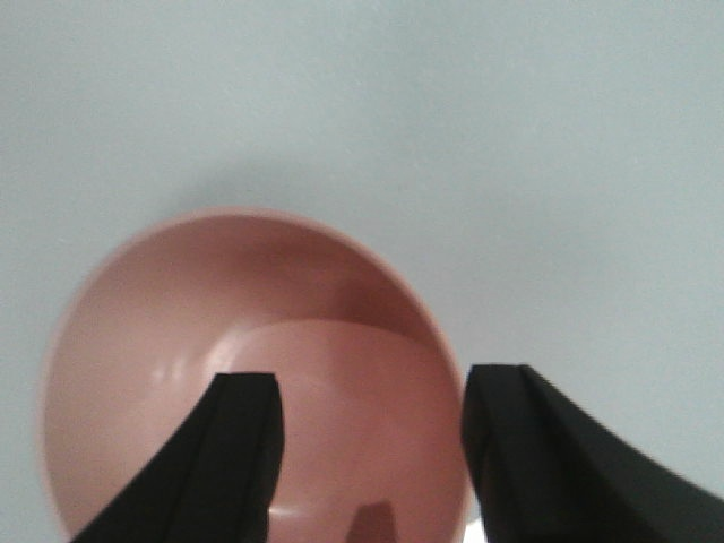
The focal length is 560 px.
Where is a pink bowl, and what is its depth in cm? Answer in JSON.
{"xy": [215, 291], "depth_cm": 19.6}
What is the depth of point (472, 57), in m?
0.21
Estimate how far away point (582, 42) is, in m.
0.21
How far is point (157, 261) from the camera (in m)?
0.18
